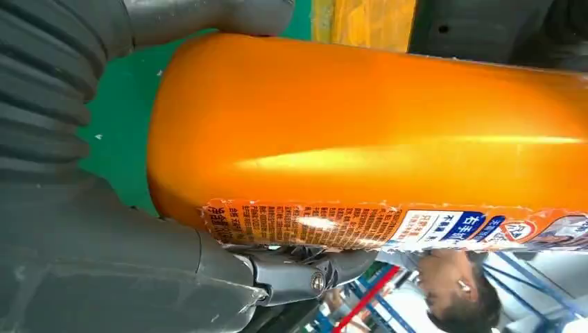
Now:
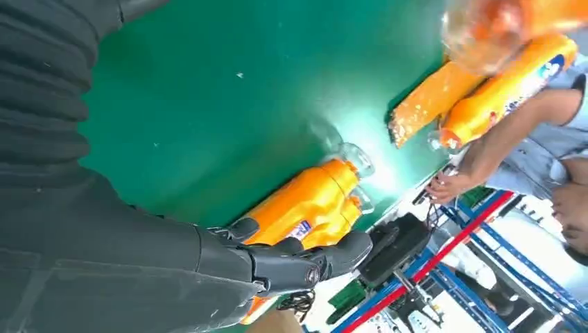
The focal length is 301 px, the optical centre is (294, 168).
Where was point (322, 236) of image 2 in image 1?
hidden
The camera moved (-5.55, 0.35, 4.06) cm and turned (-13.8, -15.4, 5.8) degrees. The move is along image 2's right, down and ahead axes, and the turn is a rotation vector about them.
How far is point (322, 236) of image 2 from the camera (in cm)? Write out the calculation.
Match in image 1: hidden, so can't triangulate
Depth ≈ 46.6 cm
